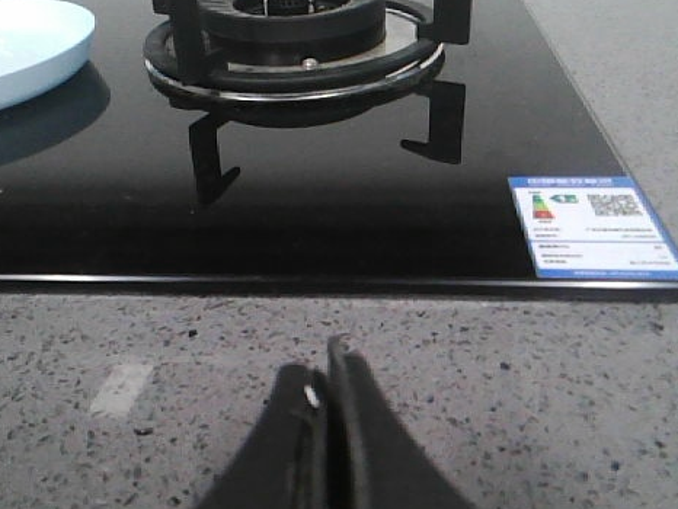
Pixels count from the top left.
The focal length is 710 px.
Q1. Identify the one closer to the camera: the spot at (x=543, y=505) or the label @ (x=595, y=227).
A1. Comparing how far the spot at (x=543, y=505) and the label @ (x=595, y=227) are from the camera, the nearer is the spot at (x=543, y=505).

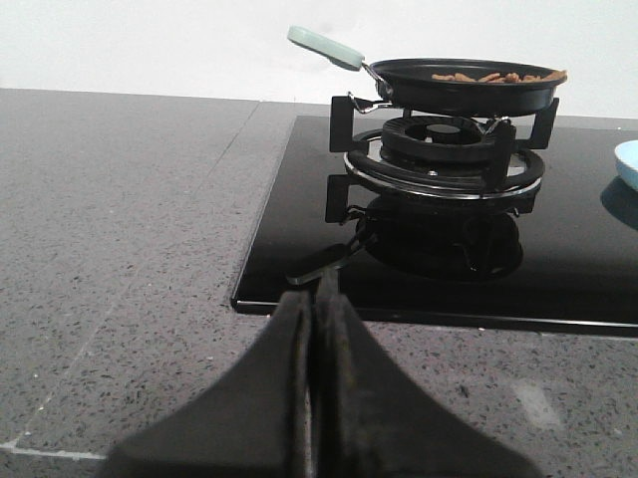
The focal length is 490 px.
Q2. Identify the one closer to the camera: the spot at (x=220, y=74) or the pale-green handle @ (x=326, y=47).
A2. Comparing how far the spot at (x=220, y=74) and the pale-green handle @ (x=326, y=47) are from the camera, the nearer is the pale-green handle @ (x=326, y=47).

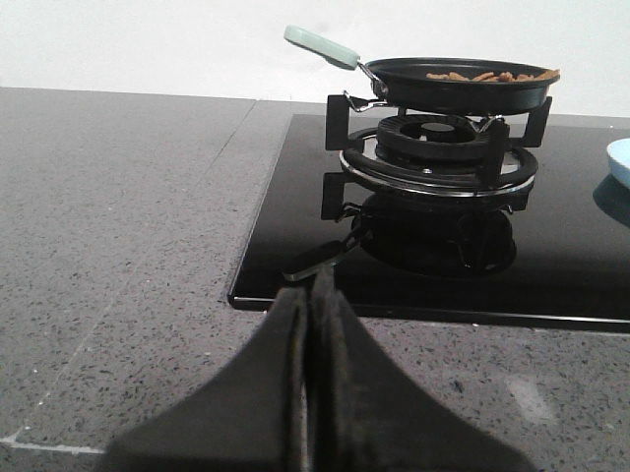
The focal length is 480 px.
Q3. Identify the one closer to the camera: the spot at (x=326, y=157) or the spot at (x=481, y=56).
A3. Comparing how far the spot at (x=326, y=157) and the spot at (x=481, y=56) are from the camera, the nearer is the spot at (x=326, y=157).

